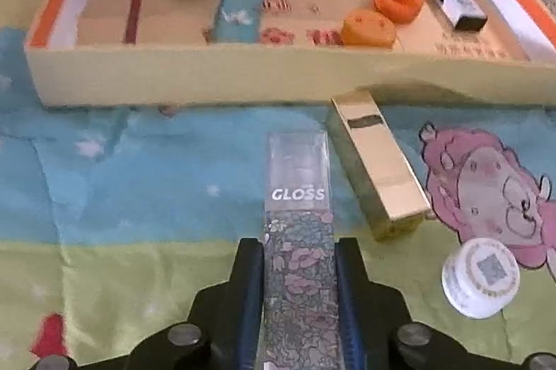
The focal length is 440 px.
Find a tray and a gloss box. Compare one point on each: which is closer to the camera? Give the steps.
Tray: at (306, 80), depth ≈ 18.3 cm
Gloss box: at (300, 260), depth ≈ 11.5 cm
Comparison: 11.5 < 18.3
Answer: gloss box
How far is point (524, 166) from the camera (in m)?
0.197
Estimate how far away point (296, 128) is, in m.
0.185
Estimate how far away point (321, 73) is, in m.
0.180
